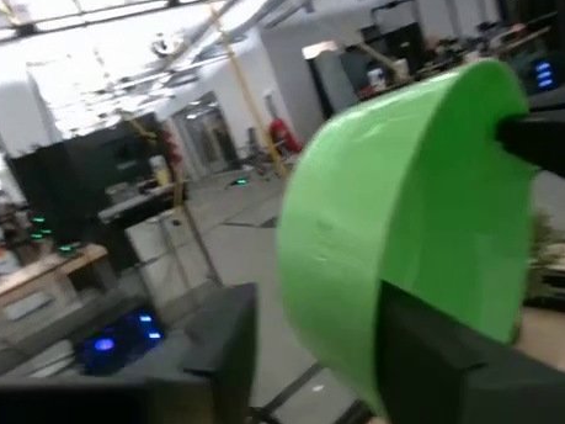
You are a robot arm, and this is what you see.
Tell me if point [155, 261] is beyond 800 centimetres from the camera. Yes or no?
no
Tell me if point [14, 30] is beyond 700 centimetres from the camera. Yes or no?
no
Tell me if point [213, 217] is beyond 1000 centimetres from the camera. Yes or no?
no
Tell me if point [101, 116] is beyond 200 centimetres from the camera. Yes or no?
yes
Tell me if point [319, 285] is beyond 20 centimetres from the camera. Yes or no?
no
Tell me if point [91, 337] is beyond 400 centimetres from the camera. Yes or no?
no
